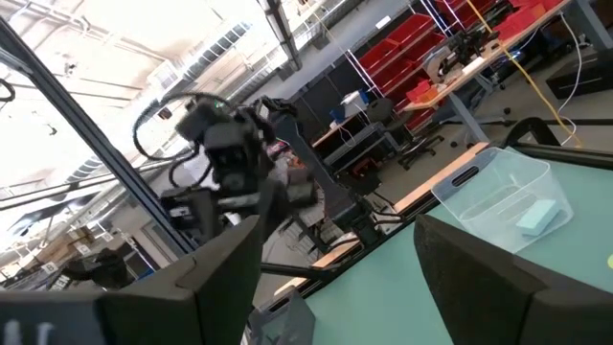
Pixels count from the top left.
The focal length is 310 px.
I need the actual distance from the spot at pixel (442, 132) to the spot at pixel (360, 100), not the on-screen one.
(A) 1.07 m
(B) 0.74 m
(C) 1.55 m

A

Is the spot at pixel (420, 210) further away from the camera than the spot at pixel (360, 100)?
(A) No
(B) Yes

A

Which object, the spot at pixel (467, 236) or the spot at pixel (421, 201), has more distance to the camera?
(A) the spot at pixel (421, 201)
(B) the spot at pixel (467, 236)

A

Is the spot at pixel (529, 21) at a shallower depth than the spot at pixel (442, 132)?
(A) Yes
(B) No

A

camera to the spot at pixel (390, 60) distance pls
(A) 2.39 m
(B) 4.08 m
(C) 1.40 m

B

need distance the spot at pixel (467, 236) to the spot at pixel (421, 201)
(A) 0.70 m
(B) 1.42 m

A

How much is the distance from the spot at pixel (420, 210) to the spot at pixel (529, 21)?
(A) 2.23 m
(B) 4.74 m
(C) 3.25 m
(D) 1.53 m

A

